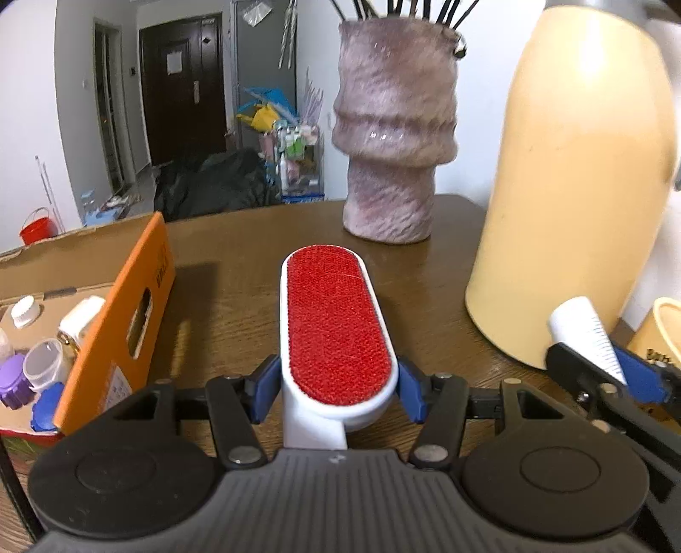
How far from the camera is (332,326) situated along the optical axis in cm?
15.0

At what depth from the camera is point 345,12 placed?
1010 millimetres

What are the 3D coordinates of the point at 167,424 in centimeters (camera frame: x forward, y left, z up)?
(6.7, 4.4, -3.6)

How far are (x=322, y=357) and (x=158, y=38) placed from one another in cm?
487.1

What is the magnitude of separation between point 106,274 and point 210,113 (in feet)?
14.437

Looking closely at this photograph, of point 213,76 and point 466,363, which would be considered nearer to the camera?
point 466,363

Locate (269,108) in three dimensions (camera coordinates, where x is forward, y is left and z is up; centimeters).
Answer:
(208.6, 52.4, 131.4)

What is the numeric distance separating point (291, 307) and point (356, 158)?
21.7 cm

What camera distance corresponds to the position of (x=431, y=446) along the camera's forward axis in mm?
63

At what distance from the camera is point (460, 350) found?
22.2 centimetres

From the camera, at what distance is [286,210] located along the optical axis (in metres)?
0.428

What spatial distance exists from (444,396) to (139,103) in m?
4.803

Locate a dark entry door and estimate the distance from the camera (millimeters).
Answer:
(183, 85), 3309 millimeters

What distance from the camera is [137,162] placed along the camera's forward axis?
3.342m

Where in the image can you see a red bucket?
(36, 225)

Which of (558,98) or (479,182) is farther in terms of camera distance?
(479,182)

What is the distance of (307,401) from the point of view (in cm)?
11.4

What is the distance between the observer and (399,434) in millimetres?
168
